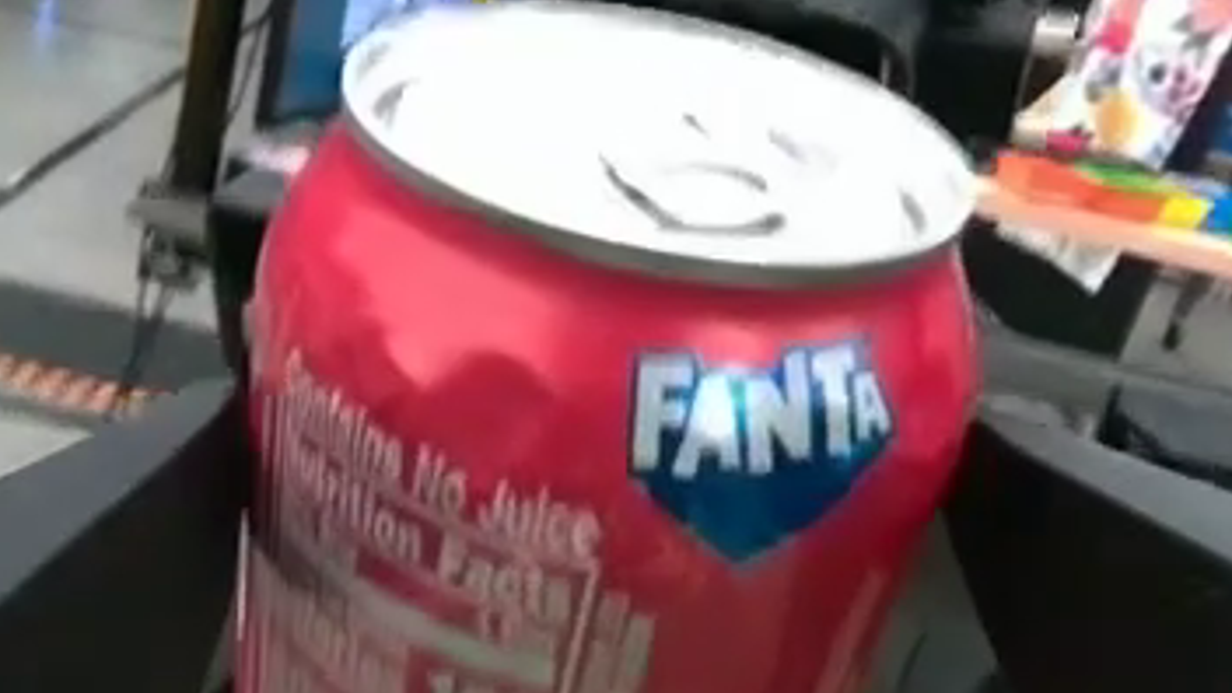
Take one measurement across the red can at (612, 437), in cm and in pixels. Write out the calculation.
True size ≈ 5.5 cm
Opposite edges: (257, 437), (960, 437)
Apparent size = 960 − 257 = 703 px
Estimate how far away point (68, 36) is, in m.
5.299
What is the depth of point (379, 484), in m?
0.082
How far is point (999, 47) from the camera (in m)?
0.162
